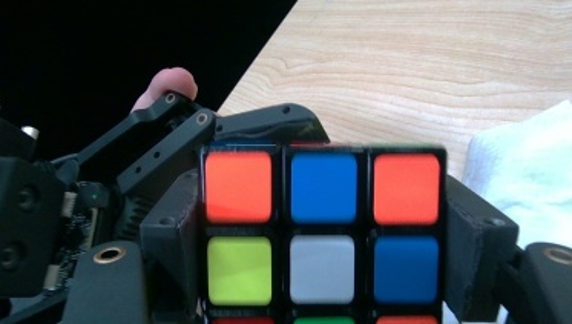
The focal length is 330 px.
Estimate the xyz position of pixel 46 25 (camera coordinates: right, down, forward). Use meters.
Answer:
(-0.522, -0.298, 0.726)

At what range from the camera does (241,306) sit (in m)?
0.082

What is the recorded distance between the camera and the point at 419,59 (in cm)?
25.6

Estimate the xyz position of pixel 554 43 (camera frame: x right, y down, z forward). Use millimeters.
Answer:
(154, -68, 192)

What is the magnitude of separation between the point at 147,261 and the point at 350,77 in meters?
0.267

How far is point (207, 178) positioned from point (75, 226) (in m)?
0.076

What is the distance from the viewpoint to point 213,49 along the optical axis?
903 mm

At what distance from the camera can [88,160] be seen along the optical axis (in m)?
0.137

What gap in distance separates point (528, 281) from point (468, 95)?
18.0 centimetres

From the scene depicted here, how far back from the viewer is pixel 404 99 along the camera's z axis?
0.808 ft

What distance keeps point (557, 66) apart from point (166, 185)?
214mm

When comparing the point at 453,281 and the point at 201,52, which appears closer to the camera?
the point at 453,281

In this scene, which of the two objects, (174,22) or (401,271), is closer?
(401,271)

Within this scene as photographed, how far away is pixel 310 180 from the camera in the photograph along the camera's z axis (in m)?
0.080

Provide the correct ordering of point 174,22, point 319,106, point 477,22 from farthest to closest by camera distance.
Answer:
point 174,22 > point 319,106 > point 477,22

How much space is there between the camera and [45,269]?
0.113 meters

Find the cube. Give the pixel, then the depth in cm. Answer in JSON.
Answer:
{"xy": [321, 188], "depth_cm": 8.0}

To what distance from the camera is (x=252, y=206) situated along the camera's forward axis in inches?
3.14
